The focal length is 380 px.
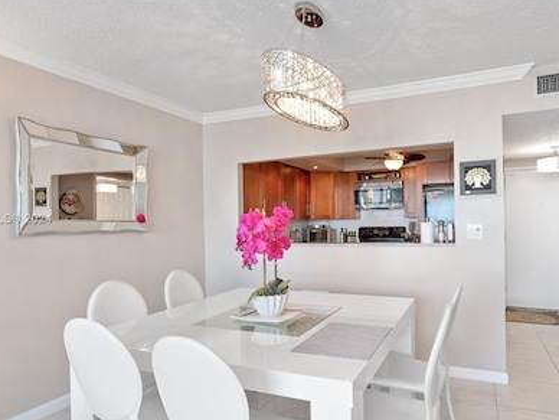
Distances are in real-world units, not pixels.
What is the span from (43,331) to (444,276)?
2.93m

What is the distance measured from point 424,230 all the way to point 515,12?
1.81 m

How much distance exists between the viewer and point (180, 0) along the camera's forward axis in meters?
2.05

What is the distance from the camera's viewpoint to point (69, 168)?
289 cm

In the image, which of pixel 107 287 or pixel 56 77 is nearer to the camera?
pixel 107 287

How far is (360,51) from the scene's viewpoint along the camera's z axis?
2.49 m

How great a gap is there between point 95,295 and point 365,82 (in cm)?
242

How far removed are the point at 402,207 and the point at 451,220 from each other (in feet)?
2.24

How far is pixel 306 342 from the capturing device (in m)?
1.60

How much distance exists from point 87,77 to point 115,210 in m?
1.00

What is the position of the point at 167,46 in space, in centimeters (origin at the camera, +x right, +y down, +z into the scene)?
(-70, -105, 260)

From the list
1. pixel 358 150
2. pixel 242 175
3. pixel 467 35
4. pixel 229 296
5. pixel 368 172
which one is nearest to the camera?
pixel 467 35

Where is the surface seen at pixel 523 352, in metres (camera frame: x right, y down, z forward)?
(2.31, 1.35, 3.25)

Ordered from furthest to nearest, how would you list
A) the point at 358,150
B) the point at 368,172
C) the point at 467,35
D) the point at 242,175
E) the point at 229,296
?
the point at 368,172 → the point at 242,175 → the point at 358,150 → the point at 229,296 → the point at 467,35

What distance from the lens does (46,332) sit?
2737mm

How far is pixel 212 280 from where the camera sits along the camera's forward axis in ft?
13.4

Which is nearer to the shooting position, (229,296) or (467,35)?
(467,35)

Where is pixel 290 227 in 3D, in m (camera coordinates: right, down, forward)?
(0.19, 0.25, 5.39)

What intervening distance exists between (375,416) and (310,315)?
635 mm

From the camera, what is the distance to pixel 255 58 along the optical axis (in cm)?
269

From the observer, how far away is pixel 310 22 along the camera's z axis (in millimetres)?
2090

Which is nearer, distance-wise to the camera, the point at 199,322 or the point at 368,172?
the point at 199,322

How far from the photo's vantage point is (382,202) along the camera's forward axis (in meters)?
5.25
